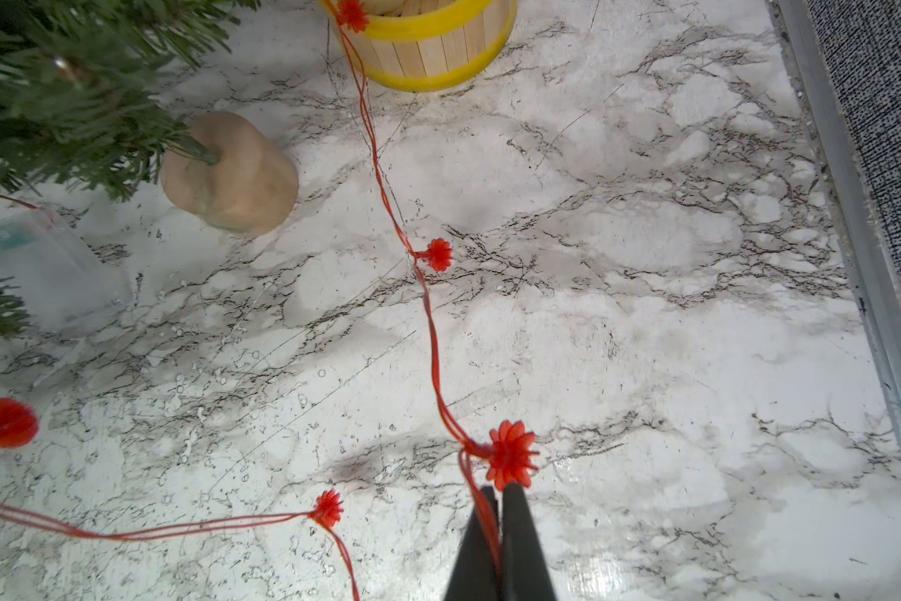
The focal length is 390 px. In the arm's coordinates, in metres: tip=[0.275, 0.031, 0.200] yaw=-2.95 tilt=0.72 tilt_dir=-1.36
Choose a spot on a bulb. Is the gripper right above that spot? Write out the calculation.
Bulb: at (512, 451)
Going straight down, the gripper lands at: (507, 437)
Gap right in the image ≈ 0.003 m
Gap up in the image ≈ 0.014 m (as if seen from straight overhead; perspective puts the point's pixel below the landing spot)
Image right, in the arm's axes = (cos(yaw), sin(yaw)) = (cos(-2.95), sin(-2.95)) = (-0.982, -0.190)
Image up, in the arm's axes = (-sin(yaw), cos(yaw)) = (0.190, -0.982)
Move = gap right × image right + gap up × image up = 0.003 × (-0.982, -0.190) + 0.014 × (0.190, -0.982) = (0.000, -0.014) m
New position = tip + move = (0.275, 0.031) + (0.000, -0.014) = (0.275, 0.017) m
Length of the move = √(0.000² + (-0.014)²) = 0.014 m
Lined up (within 0.02 m)? 0.014 < 0.02, so yes
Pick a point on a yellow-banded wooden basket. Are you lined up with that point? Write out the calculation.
Yellow-banded wooden basket: at (433, 42)
Going straight down, the gripper lands at: (507, 437)
Gap right in the image ≈ -0.053 m
Gap up in the image ≈ 0.261 m
Image right, in the arm's axes = (cos(yaw), sin(yaw)) = (cos(-2.95), sin(-2.95)) = (-0.982, -0.190)
Image up, in the arm's axes = (-sin(yaw), cos(yaw)) = (0.190, -0.982)
Move = gap right × image right + gap up × image up = -0.053 × (-0.982, -0.190) + 0.261 × (0.190, -0.982) = (0.102, -0.246) m
New position = tip + move = (0.275, 0.031) + (0.102, -0.246) = (0.377, -0.215) m
Length of the move = √(0.102² + (-0.246)²) = 0.266 m
Lined up (within 0.02 m)? 0.266 ≥ 0.02, so no
